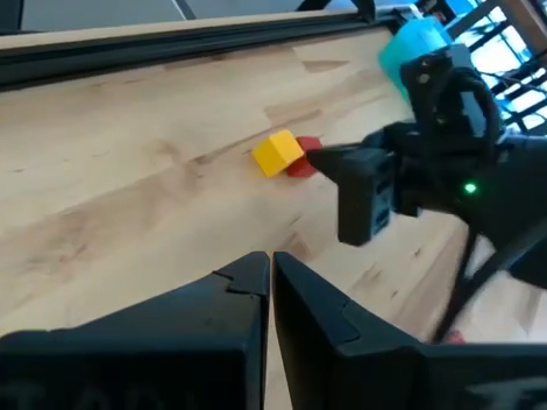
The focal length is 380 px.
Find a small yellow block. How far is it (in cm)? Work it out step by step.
Pixel: (279, 152)
Edge pixels: (258, 164), (296, 139)
Size in pixels = √((296 - 258)² + (164 - 139)²) = 45 px
True size ≈ 4.3 cm
Depth = focal length · true size / size in pixels = 380 · 4.3 / 45 = 36.3 cm
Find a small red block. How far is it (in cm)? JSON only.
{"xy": [299, 170], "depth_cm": 37.1}
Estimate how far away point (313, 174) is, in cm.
39.0
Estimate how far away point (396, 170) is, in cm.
26.2
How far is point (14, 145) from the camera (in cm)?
25.1
